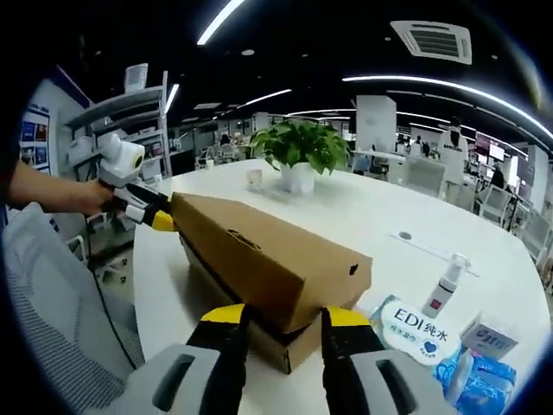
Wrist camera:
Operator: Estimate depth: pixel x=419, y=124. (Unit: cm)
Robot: Depth: 436.0 centimeters.
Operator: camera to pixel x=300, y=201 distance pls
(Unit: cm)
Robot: Roughly 65.6 centimeters.
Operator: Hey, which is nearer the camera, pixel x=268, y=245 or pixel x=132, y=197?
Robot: Pixel x=268, y=245 is closer to the camera.
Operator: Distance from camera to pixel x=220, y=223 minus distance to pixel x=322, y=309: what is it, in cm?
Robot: 4.5 centimeters behind.
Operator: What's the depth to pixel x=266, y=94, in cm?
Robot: Depth: 472.8 centimeters.
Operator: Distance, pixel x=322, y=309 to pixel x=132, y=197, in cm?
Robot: The distance is about 30.1 centimeters.
